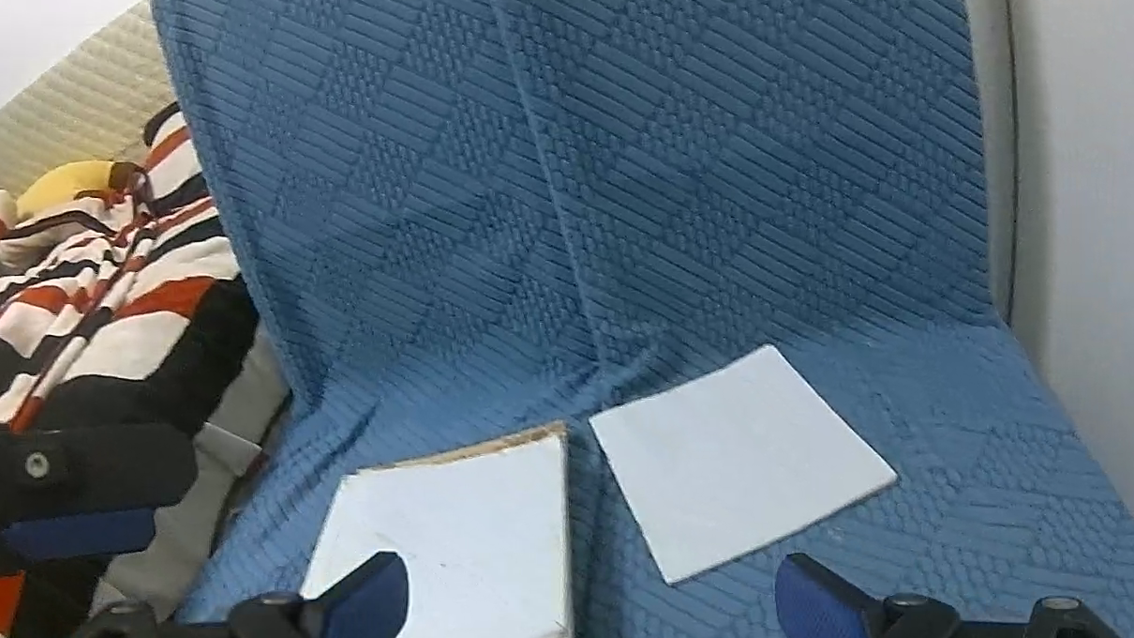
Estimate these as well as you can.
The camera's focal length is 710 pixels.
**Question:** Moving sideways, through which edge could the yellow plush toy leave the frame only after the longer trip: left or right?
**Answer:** right

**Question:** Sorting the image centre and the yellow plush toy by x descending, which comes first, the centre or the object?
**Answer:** the centre

